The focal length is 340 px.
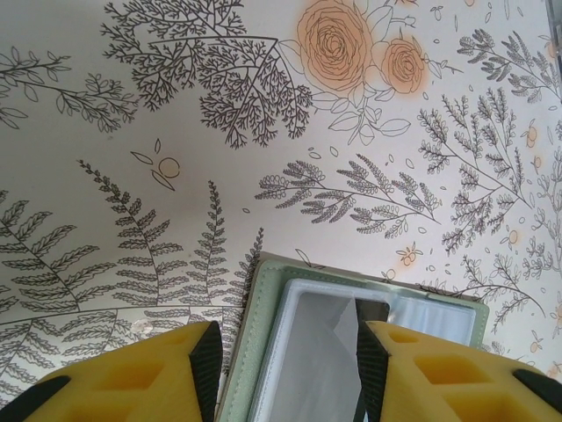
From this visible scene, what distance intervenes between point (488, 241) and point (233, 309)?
0.167 m

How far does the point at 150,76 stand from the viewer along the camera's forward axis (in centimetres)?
11.8

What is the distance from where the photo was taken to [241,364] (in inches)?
5.55

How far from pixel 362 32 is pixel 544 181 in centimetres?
17.8

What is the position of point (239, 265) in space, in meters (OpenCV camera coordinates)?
(-0.018, 0.022, 0.138)

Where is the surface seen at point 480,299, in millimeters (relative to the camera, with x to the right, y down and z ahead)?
(124, 55, 213)

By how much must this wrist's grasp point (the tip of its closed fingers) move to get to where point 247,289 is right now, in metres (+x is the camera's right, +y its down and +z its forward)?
(-0.017, -0.002, 0.047)

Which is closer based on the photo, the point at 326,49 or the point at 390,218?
the point at 326,49

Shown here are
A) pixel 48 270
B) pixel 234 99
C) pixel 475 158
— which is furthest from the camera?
pixel 475 158

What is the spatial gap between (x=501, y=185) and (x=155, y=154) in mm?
206

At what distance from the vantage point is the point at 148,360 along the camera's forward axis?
7.0 centimetres

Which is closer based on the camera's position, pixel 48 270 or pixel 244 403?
pixel 48 270

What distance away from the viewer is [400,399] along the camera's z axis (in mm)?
63

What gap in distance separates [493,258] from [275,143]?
166 mm

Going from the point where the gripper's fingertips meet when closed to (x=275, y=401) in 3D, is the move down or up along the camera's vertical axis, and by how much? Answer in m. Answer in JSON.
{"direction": "down", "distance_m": 0.049}

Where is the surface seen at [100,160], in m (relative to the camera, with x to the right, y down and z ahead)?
(-0.061, -0.017, 0.113)

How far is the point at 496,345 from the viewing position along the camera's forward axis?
0.225 m

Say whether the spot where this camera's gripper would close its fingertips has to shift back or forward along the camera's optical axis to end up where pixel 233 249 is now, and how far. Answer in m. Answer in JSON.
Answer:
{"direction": "forward", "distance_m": 0.043}

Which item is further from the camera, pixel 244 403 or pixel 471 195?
pixel 471 195

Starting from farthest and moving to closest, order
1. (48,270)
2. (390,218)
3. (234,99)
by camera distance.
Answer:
(390,218)
(234,99)
(48,270)

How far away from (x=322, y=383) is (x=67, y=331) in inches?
4.26

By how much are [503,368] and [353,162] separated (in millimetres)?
111

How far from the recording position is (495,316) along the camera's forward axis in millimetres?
222

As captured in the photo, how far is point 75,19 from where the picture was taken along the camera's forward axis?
4.21 inches

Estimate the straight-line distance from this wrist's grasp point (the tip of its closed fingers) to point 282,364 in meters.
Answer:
0.065

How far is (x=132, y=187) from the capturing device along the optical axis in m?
0.118

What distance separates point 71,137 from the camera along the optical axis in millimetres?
109
